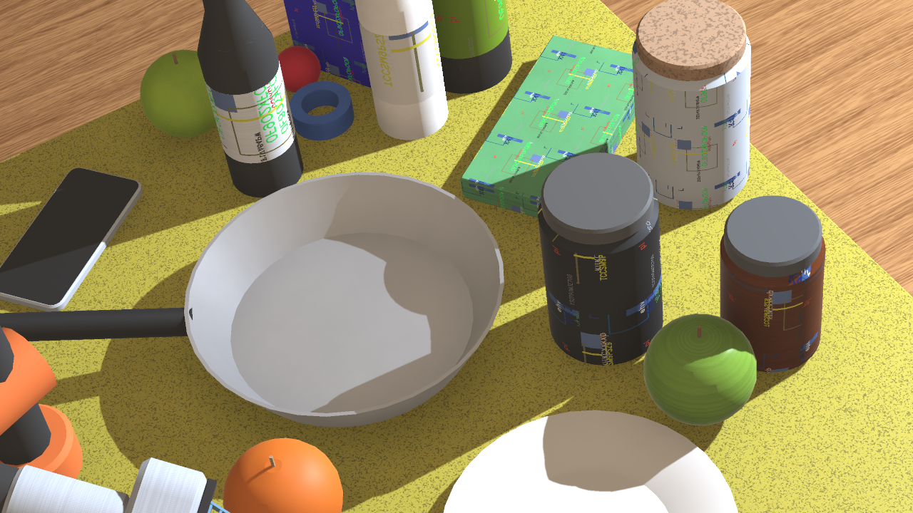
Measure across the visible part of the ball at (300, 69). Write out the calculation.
Actual size ≈ 3.5 cm
Edge pixels: (295, 45), (304, 85)
Size in pixels = √((304 − 295)² + (85 − 45)²) = 41 px
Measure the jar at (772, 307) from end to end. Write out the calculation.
Actual size ≈ 13.1 cm
Edge pixels: (772, 195), (772, 372)
Size in pixels = 372 − 195 = 177 px
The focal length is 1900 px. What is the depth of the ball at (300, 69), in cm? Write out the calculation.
Distance from the camera = focal length × actual size ÷ size in pixels = 1900 × 3.5 ÷ 41 = 162.2 cm
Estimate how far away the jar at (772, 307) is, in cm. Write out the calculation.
Distance from the camera = focal length × actual size ÷ size in pixels = 1900 × 13.1 ÷ 177 = 140.6 cm
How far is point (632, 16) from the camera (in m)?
2.552
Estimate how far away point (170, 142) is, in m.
1.602
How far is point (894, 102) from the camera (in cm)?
239.0
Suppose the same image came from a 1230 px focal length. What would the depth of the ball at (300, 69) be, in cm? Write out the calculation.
Distance from the camera = focal length × actual size ÷ size in pixels = 1230 × 3.5 ÷ 41 = 105.0 cm
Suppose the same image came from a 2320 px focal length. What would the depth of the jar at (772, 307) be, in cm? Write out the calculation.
Distance from the camera = focal length × actual size ÷ size in pixels = 2320 × 13.1 ÷ 177 = 171.7 cm
